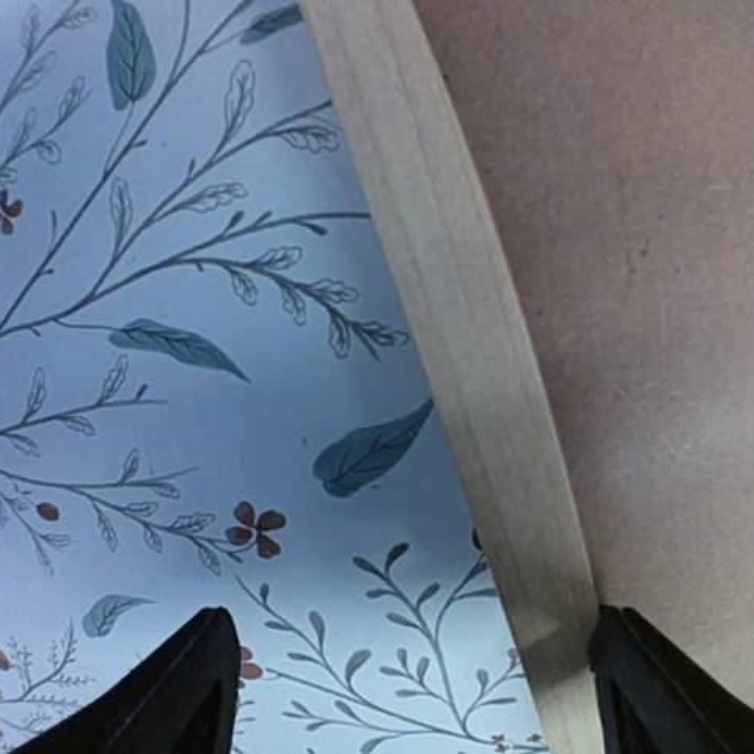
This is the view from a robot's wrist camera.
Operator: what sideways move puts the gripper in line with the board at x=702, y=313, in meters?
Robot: 0.056 to the right
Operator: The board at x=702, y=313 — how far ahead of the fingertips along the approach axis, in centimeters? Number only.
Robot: 2.7
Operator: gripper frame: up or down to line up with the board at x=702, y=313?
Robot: up
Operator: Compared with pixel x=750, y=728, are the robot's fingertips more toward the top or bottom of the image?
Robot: top
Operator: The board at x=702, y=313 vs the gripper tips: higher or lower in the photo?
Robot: higher
